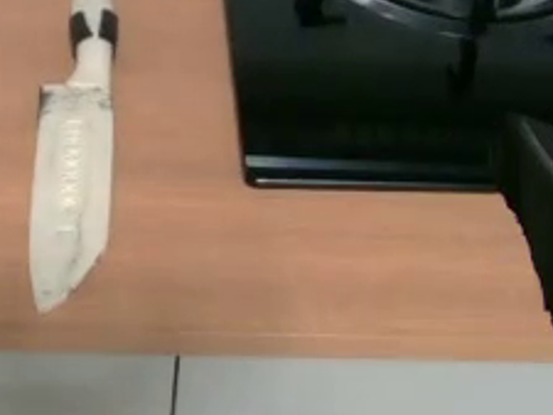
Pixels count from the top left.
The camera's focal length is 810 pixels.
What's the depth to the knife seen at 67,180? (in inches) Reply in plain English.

The knife seen at 67,180 sits about 16.8 in away.

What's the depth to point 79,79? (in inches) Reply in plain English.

Point 79,79 sits about 19.1 in away.

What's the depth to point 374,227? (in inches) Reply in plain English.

Point 374,227 sits about 18.1 in away.

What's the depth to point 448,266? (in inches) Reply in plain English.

Point 448,266 sits about 17.7 in away.

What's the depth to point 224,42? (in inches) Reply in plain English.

Point 224,42 sits about 21.9 in away.

